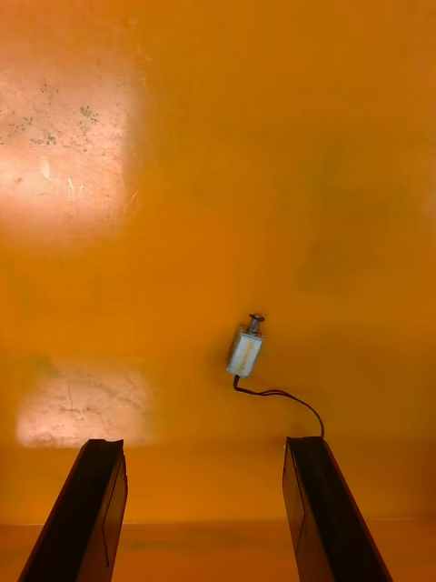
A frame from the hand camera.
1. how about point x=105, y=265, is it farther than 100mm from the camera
yes
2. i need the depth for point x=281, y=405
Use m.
It's 0.179m away.
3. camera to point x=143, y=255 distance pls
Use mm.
Roughly 157mm from the viewpoint.
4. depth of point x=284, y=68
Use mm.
Point x=284, y=68 sits about 138mm away.
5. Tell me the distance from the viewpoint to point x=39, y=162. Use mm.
Point x=39, y=162 sits about 146mm away.
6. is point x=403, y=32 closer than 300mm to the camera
yes
